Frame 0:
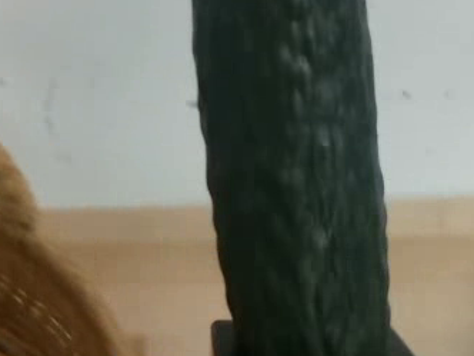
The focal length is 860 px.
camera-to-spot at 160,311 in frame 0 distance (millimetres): 419
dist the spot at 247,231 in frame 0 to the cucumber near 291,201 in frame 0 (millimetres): 9
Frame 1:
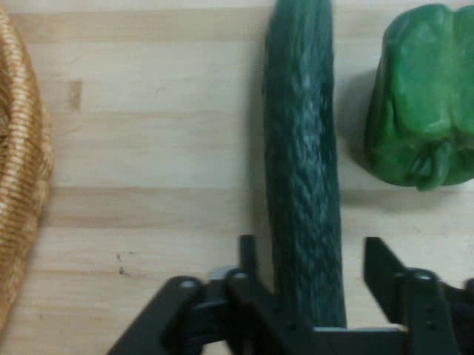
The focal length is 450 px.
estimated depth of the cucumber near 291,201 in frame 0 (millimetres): 137
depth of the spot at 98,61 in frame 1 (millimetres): 284
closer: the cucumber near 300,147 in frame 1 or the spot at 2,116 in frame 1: cucumber near 300,147 in frame 1
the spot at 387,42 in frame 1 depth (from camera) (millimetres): 211
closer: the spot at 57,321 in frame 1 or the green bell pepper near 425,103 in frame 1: green bell pepper near 425,103 in frame 1
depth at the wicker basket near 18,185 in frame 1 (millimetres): 197
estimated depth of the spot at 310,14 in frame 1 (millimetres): 216
